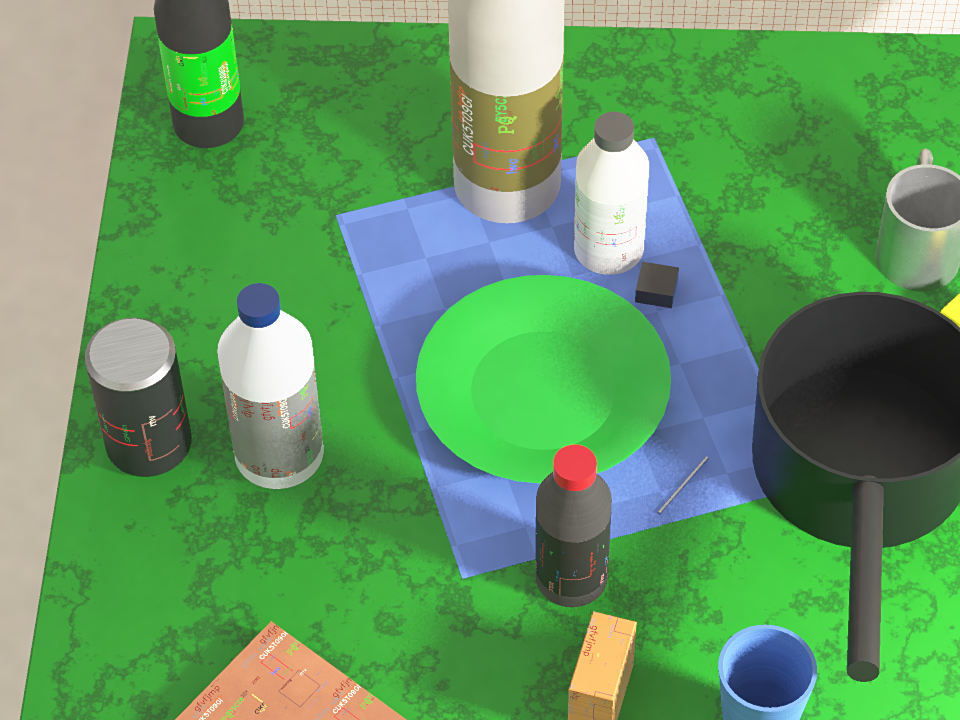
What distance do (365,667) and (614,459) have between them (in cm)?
24.7

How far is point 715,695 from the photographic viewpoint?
6.035 feet

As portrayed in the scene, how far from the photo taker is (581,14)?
2443 millimetres

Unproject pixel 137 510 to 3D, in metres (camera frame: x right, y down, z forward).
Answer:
(-0.258, 0.113, 1.937)

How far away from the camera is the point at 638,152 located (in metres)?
1.977

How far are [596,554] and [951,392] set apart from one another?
0.323 meters

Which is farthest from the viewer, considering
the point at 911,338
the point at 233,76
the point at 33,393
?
the point at 33,393

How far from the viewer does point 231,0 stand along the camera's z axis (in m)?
2.447

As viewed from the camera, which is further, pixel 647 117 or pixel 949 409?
pixel 647 117

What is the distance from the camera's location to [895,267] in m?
2.035

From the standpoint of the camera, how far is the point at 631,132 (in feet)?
6.405

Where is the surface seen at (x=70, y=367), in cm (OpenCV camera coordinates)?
(-47.2, 0.9, 296.6)

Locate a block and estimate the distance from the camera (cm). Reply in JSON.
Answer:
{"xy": [656, 284], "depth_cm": 203.4}

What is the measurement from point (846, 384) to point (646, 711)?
32.5 cm

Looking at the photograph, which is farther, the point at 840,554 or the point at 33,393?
the point at 33,393

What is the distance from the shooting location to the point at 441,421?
1.958 metres

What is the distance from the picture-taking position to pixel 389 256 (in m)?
2.074

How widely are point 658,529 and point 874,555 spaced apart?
198mm
